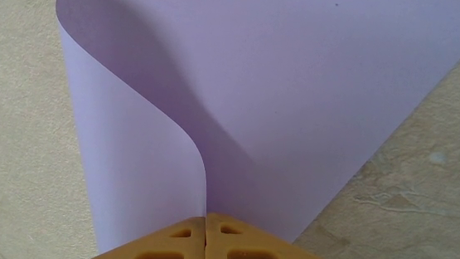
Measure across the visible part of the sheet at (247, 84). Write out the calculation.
Real span: about 10.6 cm
Edges: (70, 84), (436, 84)
Span in pixels = 436 - 70 = 366 px
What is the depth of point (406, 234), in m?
0.08
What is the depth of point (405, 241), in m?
0.08
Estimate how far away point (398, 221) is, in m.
0.08
